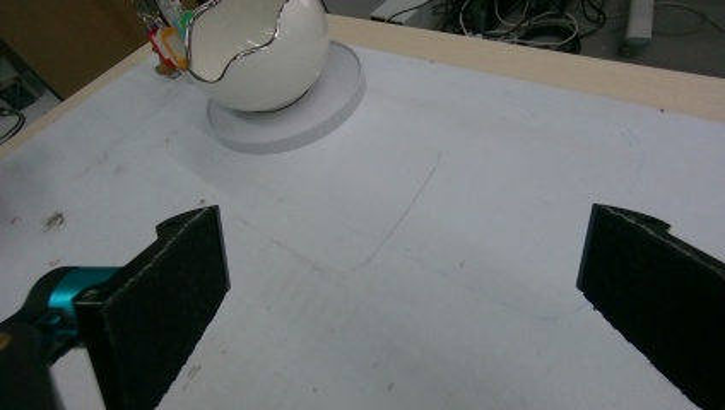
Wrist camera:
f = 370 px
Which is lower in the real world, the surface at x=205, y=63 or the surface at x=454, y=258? surface at x=454, y=258
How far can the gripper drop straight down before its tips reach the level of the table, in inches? 5.2
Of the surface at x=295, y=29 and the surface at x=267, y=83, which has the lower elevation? surface at x=267, y=83
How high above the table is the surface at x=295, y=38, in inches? 3.2
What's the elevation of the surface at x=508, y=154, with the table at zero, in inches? 0.0
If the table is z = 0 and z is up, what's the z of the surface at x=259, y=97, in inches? 1.9
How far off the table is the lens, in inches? 8.9
